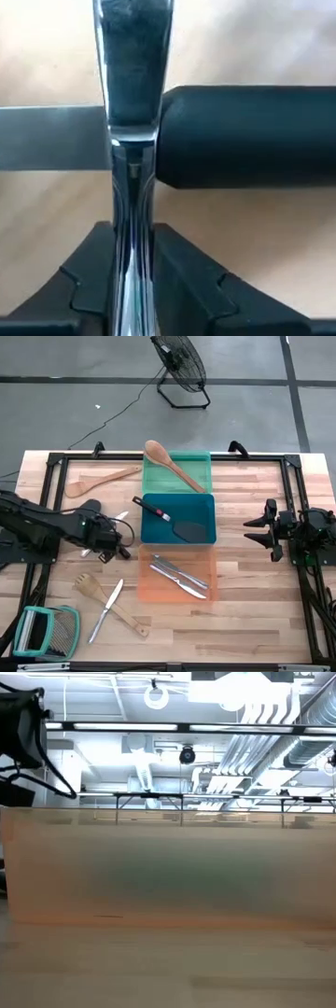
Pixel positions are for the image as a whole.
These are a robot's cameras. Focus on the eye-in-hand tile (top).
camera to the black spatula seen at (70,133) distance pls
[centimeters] 9.5
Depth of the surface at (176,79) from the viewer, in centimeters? 12.5
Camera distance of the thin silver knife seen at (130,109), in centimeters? 8.9
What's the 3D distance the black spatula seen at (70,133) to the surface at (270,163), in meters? 0.051
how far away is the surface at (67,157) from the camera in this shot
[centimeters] 9.6
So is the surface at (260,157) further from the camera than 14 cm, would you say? No.
